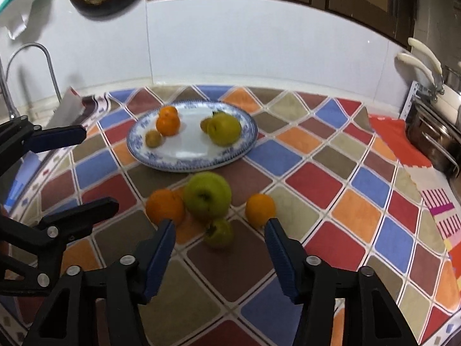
1. From the camera's view, which way should the small brownish fruit at (153, 138) be slid if it is meant to get closer to the yellow apple at (225, 128) sideways: right or left?
right
2. Measured horizontally, which side edge of the photo is a shorter distance from the small brownish fruit at (153, 138): right or left?
left
3. Compared with the small brownish fruit at (153, 138), does the orange at (165, 206) need the focus ring turned more toward infinity?
no
